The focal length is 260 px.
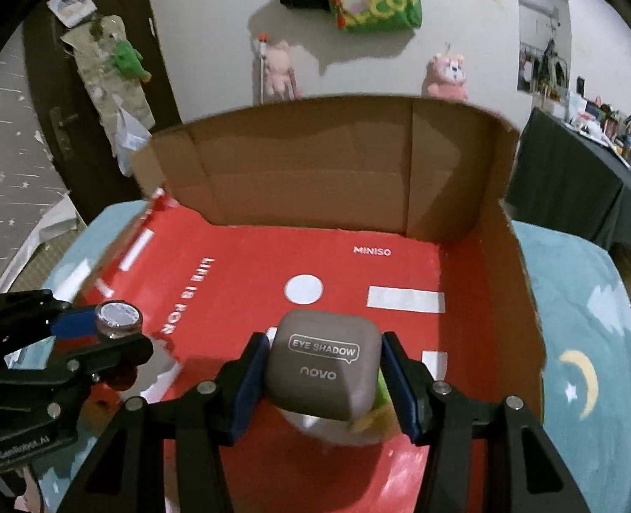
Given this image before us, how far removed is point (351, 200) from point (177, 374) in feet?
0.710

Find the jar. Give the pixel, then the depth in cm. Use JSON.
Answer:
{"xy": [119, 319], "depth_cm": 10.7}

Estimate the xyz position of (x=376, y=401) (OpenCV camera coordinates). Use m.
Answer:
(0.032, 0.076, 0.118)

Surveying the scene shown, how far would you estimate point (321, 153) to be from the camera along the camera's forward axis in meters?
0.212

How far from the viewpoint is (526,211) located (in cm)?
90.9

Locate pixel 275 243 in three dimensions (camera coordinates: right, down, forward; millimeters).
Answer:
(-42, -13, 269)

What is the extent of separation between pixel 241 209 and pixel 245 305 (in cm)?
11.8

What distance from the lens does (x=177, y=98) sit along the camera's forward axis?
114.7 centimetres

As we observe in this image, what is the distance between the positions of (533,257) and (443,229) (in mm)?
121

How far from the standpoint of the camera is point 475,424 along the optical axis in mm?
57

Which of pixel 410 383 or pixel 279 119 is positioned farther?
pixel 279 119

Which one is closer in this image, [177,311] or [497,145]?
[497,145]

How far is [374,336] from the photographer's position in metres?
0.105

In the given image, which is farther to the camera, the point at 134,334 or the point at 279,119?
the point at 279,119

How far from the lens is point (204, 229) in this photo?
0.998 ft

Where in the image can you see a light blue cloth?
[585,317]

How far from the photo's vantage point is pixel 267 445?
0.136 m

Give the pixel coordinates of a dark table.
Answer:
[577, 181]

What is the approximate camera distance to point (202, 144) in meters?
0.231

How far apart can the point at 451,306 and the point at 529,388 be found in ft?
0.361

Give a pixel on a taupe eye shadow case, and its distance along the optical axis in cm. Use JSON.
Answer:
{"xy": [324, 366], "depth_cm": 9.7}
